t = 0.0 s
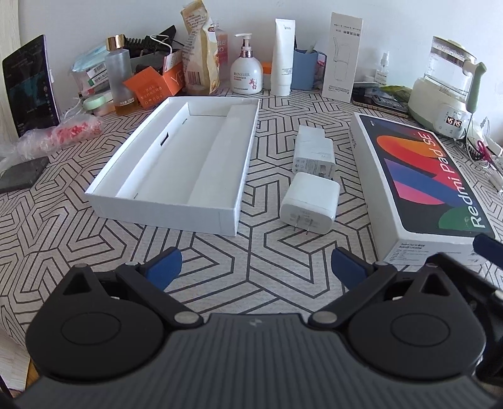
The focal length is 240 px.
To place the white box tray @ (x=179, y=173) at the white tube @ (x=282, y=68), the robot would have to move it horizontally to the right in the image.
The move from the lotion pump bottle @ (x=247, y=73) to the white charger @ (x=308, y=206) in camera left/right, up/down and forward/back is 2.5 inches to the right, 10.9 inches down and 10.2 inches back.
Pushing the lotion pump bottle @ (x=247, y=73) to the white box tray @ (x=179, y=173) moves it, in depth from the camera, closer
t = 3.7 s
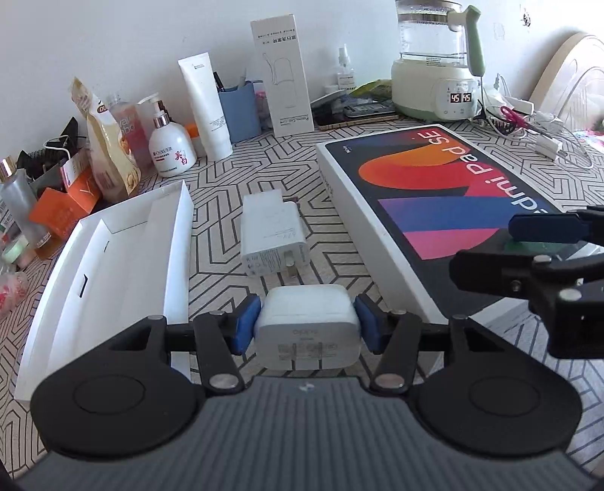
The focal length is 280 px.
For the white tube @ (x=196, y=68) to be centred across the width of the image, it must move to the right.
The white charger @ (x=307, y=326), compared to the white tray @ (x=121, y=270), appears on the right side in the image.
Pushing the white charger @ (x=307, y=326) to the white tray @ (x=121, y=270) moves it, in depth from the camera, farther
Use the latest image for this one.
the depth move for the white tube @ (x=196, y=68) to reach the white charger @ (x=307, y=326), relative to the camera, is closer
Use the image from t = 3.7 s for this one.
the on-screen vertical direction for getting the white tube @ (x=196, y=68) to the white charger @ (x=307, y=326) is down
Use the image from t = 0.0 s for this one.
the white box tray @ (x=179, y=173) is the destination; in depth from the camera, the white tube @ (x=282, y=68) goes closer
